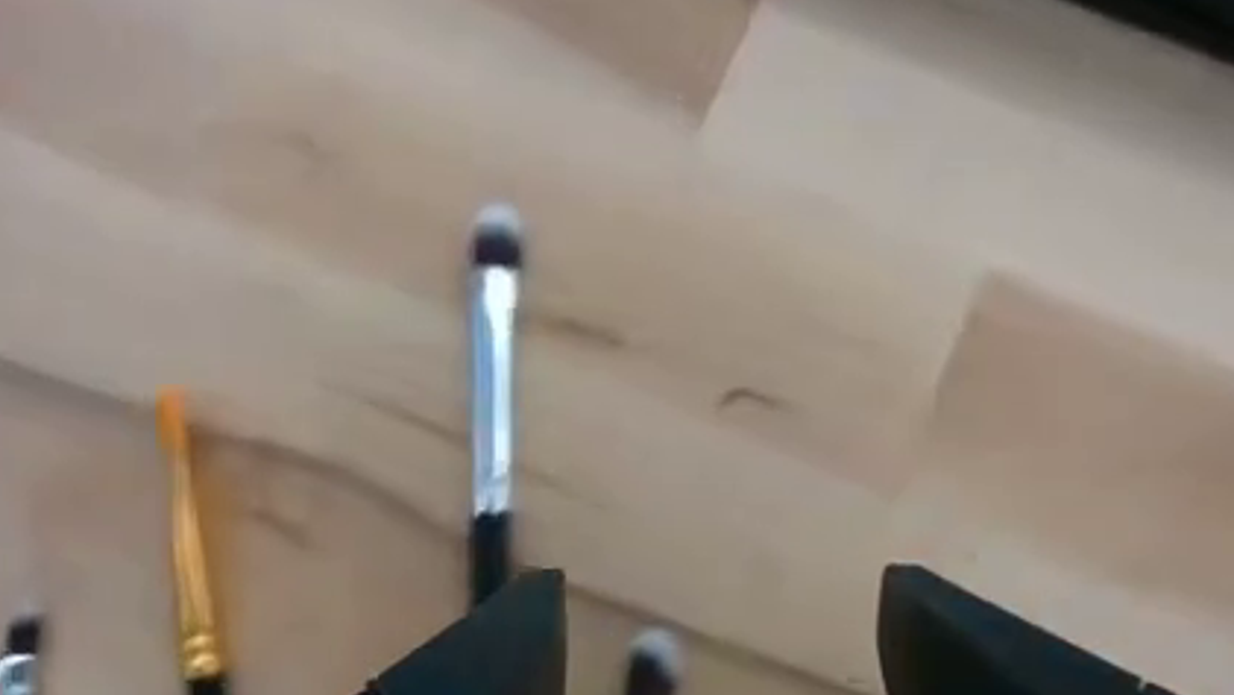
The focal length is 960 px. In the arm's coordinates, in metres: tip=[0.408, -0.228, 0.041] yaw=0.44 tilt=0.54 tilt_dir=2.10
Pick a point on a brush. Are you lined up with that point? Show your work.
Brush: pixel (655, 664)
Going straight down, the gripper lands at: (734, 615)
Offset right in the image ≈ -0.012 m
Offset up in the image ≈ -0.007 m
Image right, in the arm's axes = (cos(yaw), sin(yaw)) = (cos(0.44), sin(0.44)) = (0.905, 0.426)
Image up, in the arm's axes = (-sin(yaw), cos(yaw)) = (-0.426, 0.905)
Move = offset right * image right + offset up * image up = -0.012 * (0.905, 0.426) + (-0.007) * (-0.426, 0.905) = (-0.008, -0.011) m
New position = tip + move = (0.408, -0.228) + (-0.008, -0.011) = (0.400, -0.239) m
Length of the move = sqrt((-0.008)^2 + (-0.011)^2) = 0.014 m
Lined up (within 0.02 m)? 0.014 < 0.02, so yes
